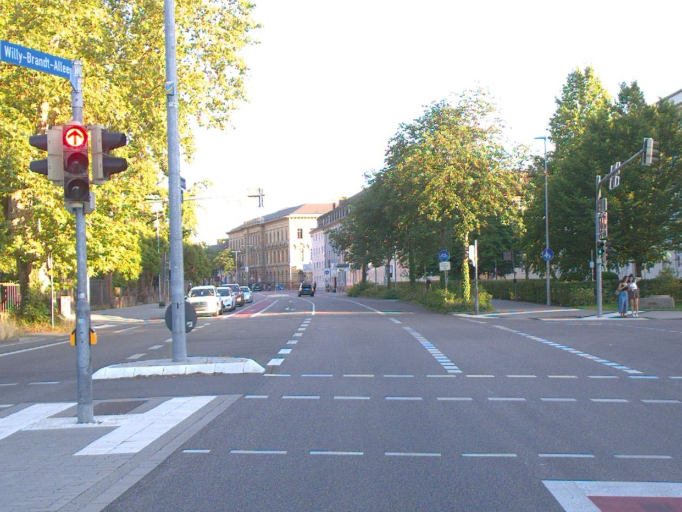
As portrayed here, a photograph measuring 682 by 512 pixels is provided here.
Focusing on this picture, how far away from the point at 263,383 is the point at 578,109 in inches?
1868

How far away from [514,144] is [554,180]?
11.0 meters

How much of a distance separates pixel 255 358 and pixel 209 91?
24239 mm

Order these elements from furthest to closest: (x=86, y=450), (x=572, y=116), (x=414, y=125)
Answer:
1. (x=572, y=116)
2. (x=414, y=125)
3. (x=86, y=450)

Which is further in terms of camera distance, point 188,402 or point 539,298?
point 539,298

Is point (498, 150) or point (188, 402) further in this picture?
point (498, 150)

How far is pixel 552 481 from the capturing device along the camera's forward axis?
6875mm

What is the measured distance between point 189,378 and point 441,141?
92.7 ft

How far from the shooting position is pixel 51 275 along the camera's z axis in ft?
120

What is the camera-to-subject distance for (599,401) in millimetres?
11633

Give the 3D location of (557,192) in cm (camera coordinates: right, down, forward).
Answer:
(1184, -334, 4818)

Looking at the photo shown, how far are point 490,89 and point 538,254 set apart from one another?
1325cm

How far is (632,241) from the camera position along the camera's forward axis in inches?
1855

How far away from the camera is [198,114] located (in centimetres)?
4123

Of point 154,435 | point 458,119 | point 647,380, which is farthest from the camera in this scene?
point 458,119

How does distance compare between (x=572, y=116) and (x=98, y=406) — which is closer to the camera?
(x=98, y=406)

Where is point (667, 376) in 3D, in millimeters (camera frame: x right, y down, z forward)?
(5482, 1935, 14651)

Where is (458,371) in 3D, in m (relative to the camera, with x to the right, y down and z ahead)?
(2.09, 1.95, 15.60)

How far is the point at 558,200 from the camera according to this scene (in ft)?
153

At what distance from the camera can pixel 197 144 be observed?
40439 mm

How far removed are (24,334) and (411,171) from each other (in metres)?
19.8

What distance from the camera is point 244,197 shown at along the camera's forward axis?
137 feet

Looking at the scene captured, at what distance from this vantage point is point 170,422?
32.0 ft
